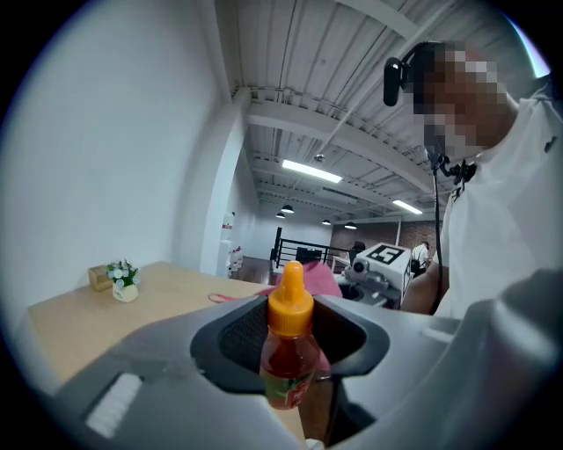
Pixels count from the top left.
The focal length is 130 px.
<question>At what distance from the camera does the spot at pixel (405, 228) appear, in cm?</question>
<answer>I'd estimate 385.4 centimeters.</answer>
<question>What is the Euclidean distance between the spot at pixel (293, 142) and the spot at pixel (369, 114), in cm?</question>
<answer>148.8 centimeters</answer>
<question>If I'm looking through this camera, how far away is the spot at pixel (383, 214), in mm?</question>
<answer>About 4452 millimeters.</answer>
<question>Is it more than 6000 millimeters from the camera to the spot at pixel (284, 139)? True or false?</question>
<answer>False</answer>
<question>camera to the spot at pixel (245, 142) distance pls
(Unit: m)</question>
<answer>The camera is 2.403 meters from the spot at pixel (245, 142).</answer>
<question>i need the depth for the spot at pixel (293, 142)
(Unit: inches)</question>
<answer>The spot at pixel (293, 142) sits about 95.6 inches away.</answer>
